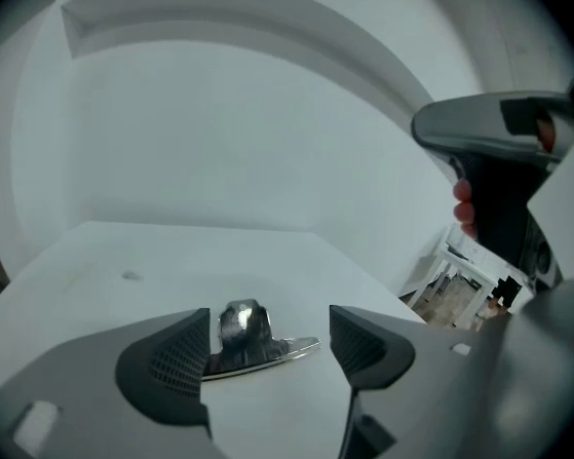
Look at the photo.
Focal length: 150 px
Query: Please report the distance between the lens and the white table at pixel 252,267.
Result: 12.6 in
Query: the depth at the spot at pixel 297,272?
Result: 13.4 in
Query: The spot at pixel 166,263 or the spot at pixel 185,241: which one is farther away from the camera?
Result: the spot at pixel 185,241
